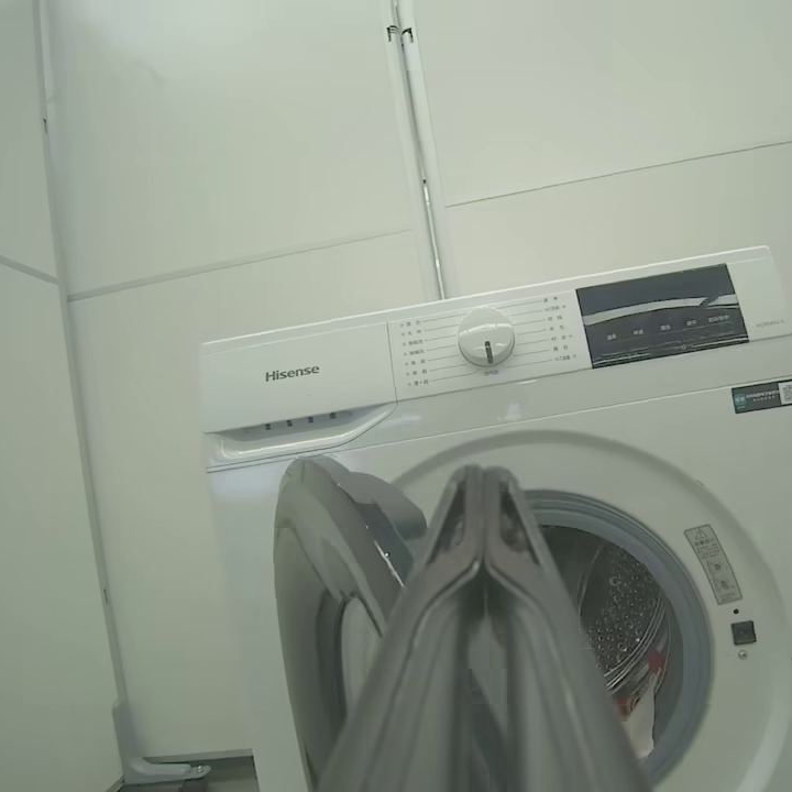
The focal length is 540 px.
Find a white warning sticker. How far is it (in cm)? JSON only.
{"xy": [708, 551], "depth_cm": 49.2}
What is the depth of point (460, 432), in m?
0.49
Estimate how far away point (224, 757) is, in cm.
109.3
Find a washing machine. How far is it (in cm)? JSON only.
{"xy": [611, 383], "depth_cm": 48.3}
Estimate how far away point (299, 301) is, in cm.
115.7
